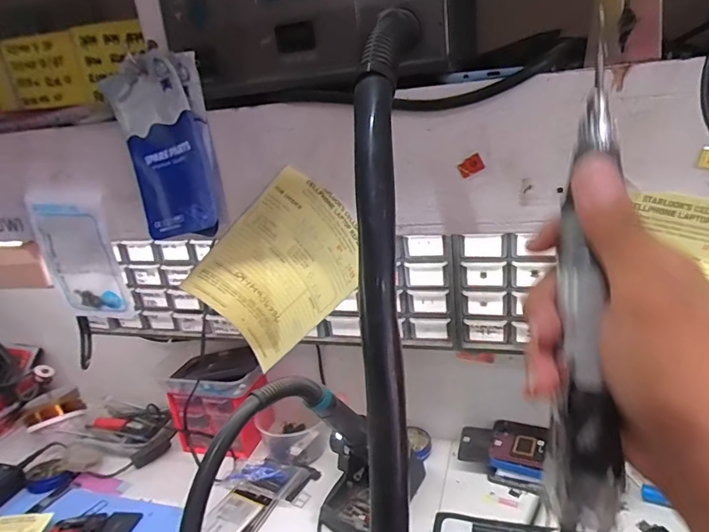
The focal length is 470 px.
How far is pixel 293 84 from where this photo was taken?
30.9 centimetres

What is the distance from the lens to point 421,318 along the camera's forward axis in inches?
22.15

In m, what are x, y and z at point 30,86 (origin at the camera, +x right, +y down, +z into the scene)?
(-0.374, -0.208, 0.568)

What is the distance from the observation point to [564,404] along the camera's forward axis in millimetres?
211

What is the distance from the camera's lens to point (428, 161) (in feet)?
1.01

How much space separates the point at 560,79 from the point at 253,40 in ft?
0.63

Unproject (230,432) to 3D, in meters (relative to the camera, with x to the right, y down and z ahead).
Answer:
(-0.105, 0.143, 0.406)

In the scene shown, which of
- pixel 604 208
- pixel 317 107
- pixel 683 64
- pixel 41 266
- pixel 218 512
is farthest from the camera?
pixel 218 512

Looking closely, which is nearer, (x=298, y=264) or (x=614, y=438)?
(x=614, y=438)

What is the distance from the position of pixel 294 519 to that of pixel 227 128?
1.771 ft

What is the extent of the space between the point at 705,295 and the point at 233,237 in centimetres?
30.0

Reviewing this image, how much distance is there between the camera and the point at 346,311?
0.58 meters

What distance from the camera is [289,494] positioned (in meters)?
0.68

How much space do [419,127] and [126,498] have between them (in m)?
0.72

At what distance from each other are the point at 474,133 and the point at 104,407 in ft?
2.99

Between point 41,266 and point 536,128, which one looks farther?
point 41,266

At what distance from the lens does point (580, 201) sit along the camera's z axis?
0.20 metres

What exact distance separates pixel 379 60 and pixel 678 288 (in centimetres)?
16.0

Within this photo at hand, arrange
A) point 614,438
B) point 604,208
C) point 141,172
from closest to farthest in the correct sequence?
point 604,208
point 614,438
point 141,172

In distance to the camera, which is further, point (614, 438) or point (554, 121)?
point (554, 121)

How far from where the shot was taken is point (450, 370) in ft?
2.44

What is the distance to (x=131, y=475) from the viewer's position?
768 millimetres

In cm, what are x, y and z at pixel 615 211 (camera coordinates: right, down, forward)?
(11.0, -2.3, 19.1)
